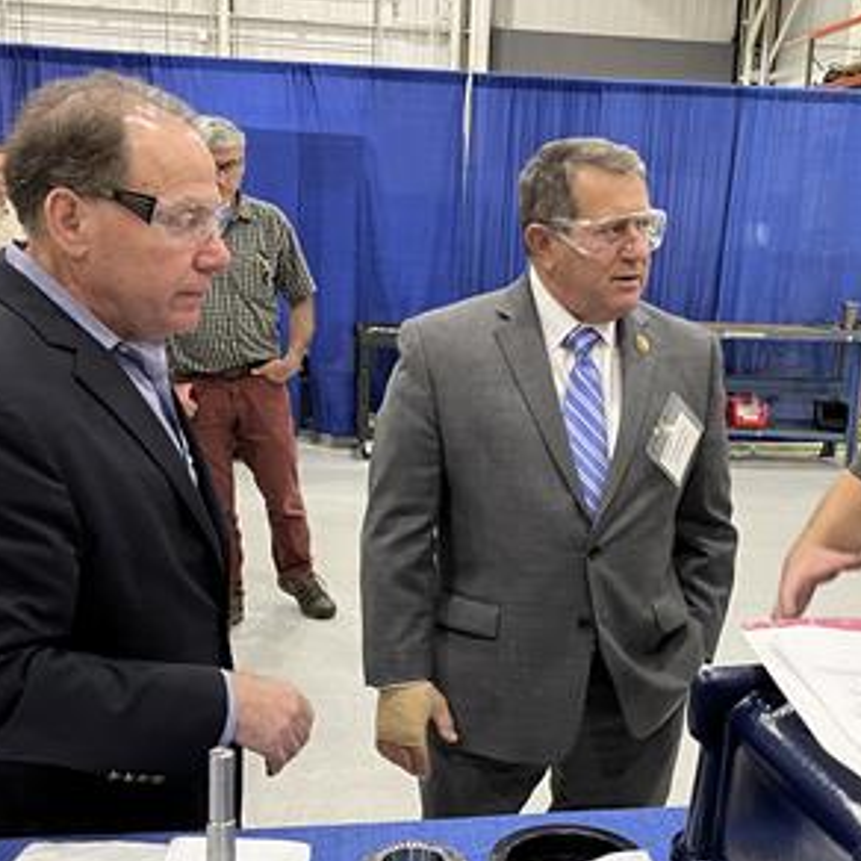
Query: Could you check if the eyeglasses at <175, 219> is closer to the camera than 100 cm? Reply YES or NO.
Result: NO.
